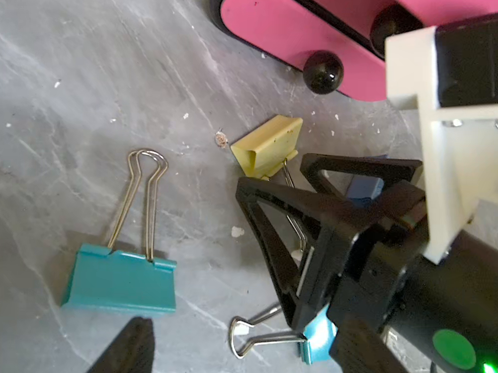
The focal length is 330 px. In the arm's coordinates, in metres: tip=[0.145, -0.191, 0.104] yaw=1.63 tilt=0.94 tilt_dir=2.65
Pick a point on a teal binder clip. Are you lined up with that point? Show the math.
Teal binder clip: at (118, 282)
Going straight down, the gripper lands at: (139, 302)
Error right in the picture ~ -0.011 m
Error up in the picture ~ 0.009 m
Picture right, in the arm's axes = (cos(yaw), sin(yaw)) = (cos(1.63), sin(1.63)) = (-0.059, 0.998)
Picture up, in the arm's axes = (-sin(yaw), cos(yaw)) = (-0.998, -0.059)
Move = error right * picture right + error up * picture up = -0.011 * (-0.059, 0.998) + 0.009 * (-0.998, -0.059) = (-0.008, -0.012) m
New position = tip + move = (0.145, -0.191) + (-0.008, -0.012) = (0.137, -0.203) m
Distance to move = sqrt((-0.008)**2 + (-0.012)**2) = 0.014 m
Lined up (within 0.02 m)? 0.014 < 0.02, so yes
